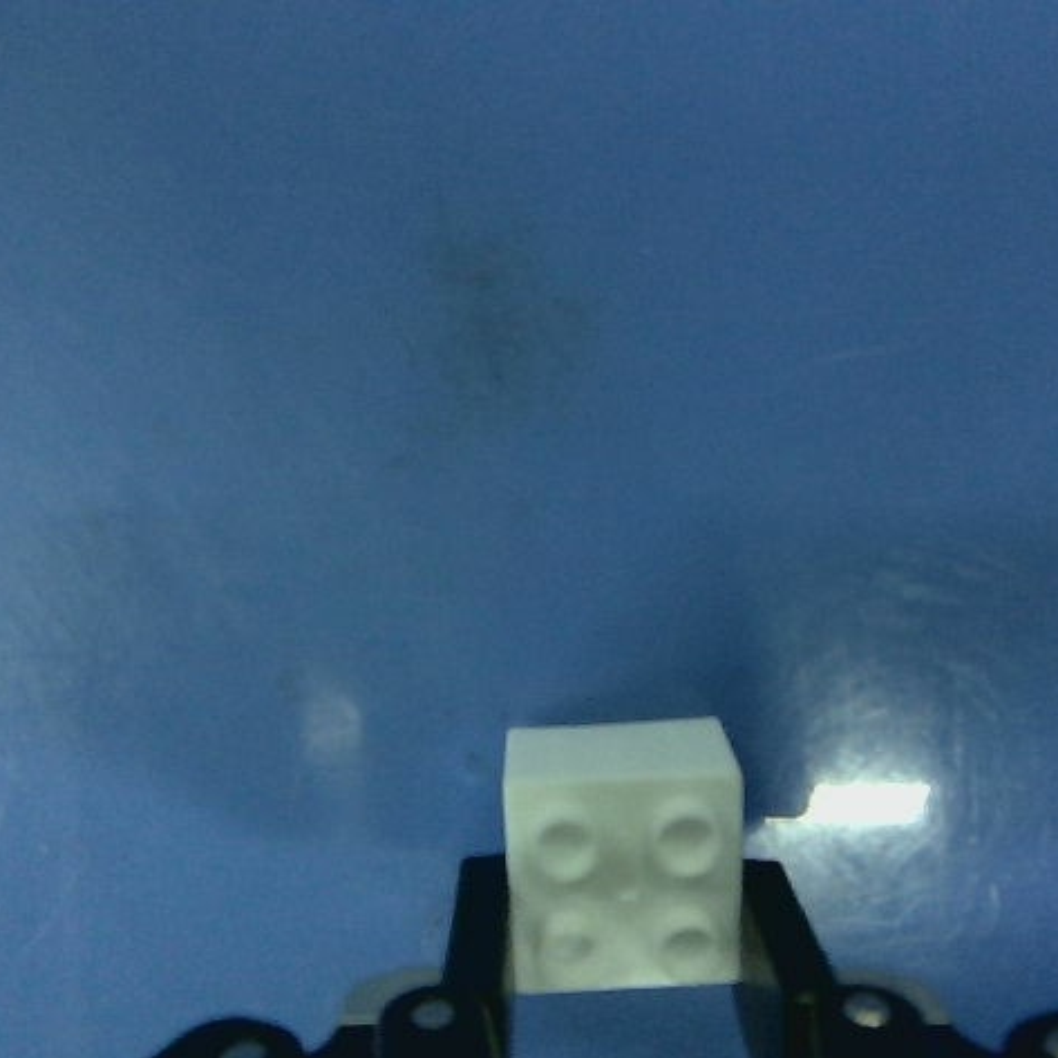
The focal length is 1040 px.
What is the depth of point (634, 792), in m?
0.144
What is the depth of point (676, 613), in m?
0.160
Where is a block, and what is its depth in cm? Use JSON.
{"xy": [622, 810], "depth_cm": 14.4}
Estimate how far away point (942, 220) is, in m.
0.152
